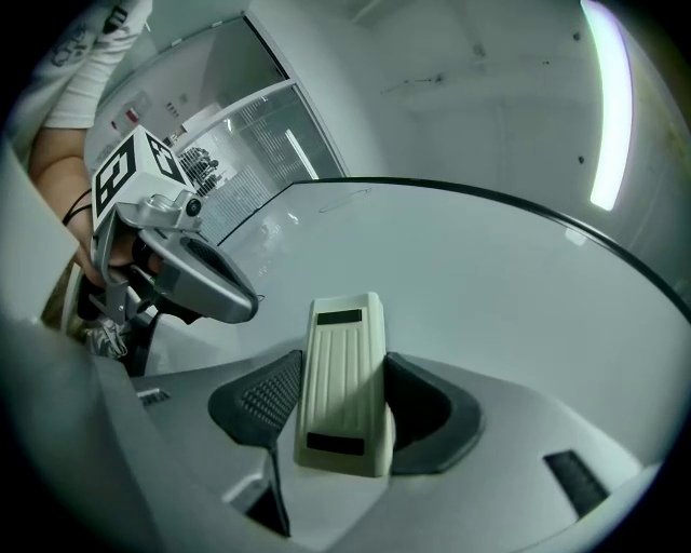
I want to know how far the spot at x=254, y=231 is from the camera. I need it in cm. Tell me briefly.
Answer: 44.5 cm, roughly.
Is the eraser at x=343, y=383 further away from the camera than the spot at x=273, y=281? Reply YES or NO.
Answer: NO.
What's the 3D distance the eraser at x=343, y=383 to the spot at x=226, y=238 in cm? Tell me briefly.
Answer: Straight line: 74.9 cm.
